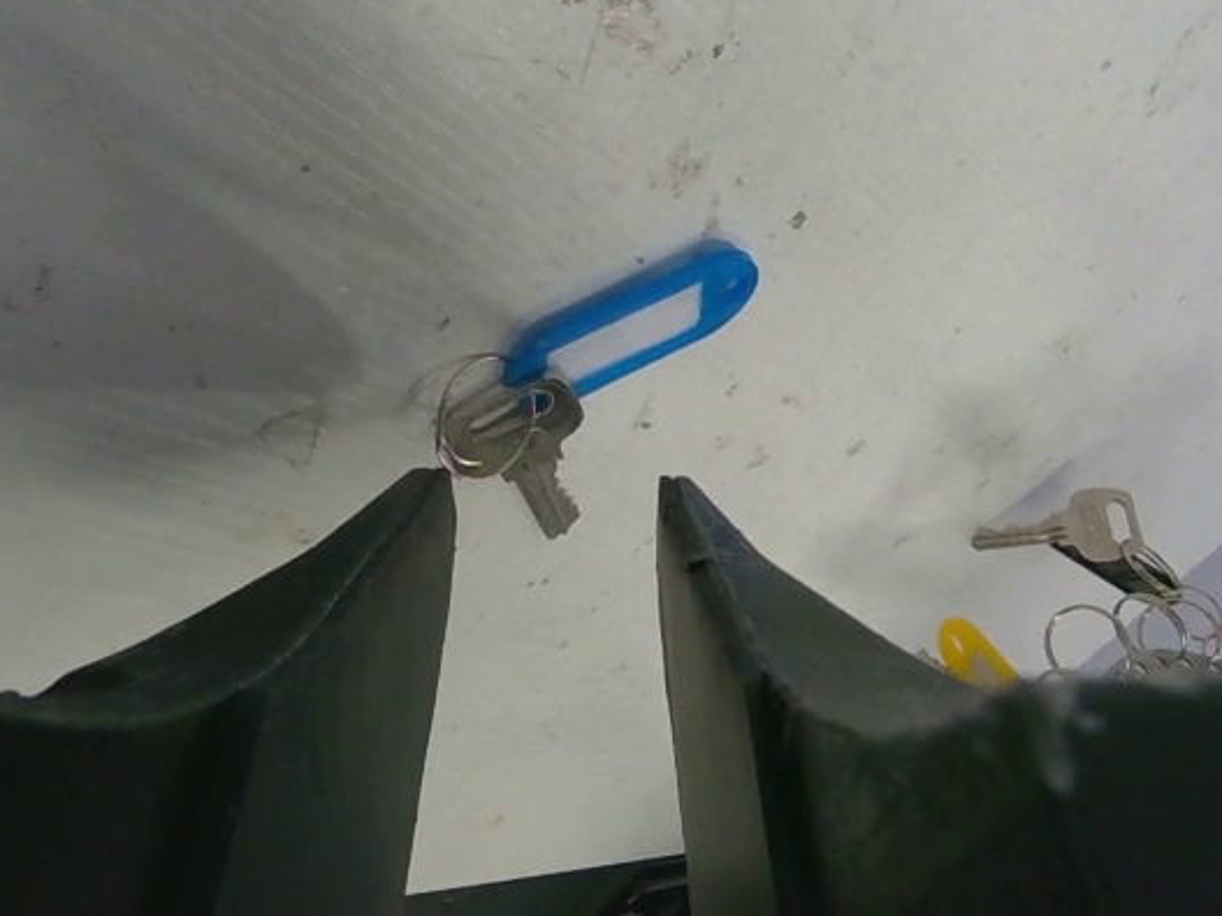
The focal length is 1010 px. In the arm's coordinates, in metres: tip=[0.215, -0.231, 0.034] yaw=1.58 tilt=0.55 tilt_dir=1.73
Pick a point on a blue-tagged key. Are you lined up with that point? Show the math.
Blue-tagged key: at (662, 311)
Going straight down, the gripper lands at: (473, 376)
Error right in the picture ~ 0.036 m
Error up in the picture ~ -0.001 m
Picture right, in the arm's axes = (cos(yaw), sin(yaw)) = (cos(1.58), sin(1.58)) = (-0.009, 1.000)
Picture up, in the arm's axes = (-sin(yaw), cos(yaw)) = (-1.000, -0.009)
Move = error right * picture right + error up * picture up = 0.036 * (-0.009, 1.000) + (-0.001) * (-1.000, -0.009) = (0.001, 0.036) m
Target = tip + move = (0.215, -0.231) + (0.001, 0.036) = (0.216, -0.195) m
Length of the move = sqrt(0.001**2 + 0.036**2) = 0.036 m
Lined up (within 0.02 m)? 0.036 >= 0.02, so no
